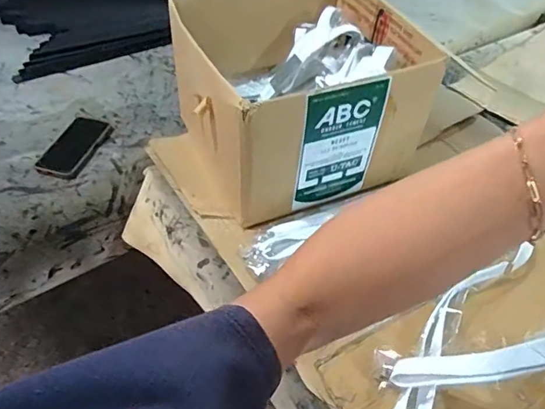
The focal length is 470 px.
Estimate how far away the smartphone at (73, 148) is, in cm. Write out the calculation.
Edges: (98, 120), (50, 175)
Real span parallel to the image plane ≈ 14.2 cm
Span in the image = sqrt((98 - 50)^2 + (175 - 120)^2) = 73 px
Depth = focal length * real span / span in the image = 470 * 14.2 / 73 = 91.4 cm
